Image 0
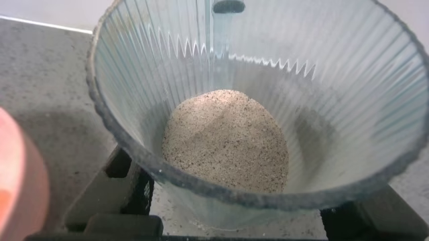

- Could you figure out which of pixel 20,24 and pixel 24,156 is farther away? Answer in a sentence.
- Pixel 20,24 is further away.
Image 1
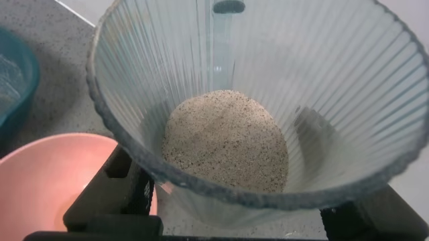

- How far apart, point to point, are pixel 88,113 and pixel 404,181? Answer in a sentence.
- It comes to 45.7 centimetres.
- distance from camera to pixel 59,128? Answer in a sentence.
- I'd say 28.1 centimetres.
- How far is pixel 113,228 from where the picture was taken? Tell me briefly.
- About 6.1 centimetres.
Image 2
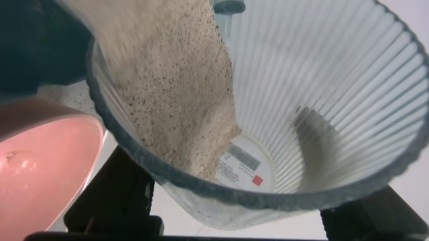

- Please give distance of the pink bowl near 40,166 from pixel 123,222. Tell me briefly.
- Just about 16.6 centimetres.
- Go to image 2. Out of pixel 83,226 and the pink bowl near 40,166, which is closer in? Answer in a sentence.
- Pixel 83,226 is nearer the lens.
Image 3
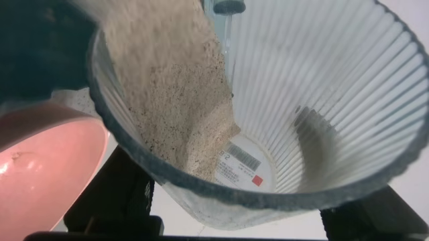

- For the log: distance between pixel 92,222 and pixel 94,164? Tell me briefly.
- Just about 14.9 centimetres.
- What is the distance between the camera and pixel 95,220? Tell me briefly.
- Roughly 6.4 centimetres from the viewpoint.
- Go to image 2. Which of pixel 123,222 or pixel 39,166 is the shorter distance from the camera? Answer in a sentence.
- Pretty sure it's pixel 123,222.
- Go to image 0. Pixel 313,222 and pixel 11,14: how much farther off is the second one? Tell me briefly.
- About 11.3 centimetres further away.
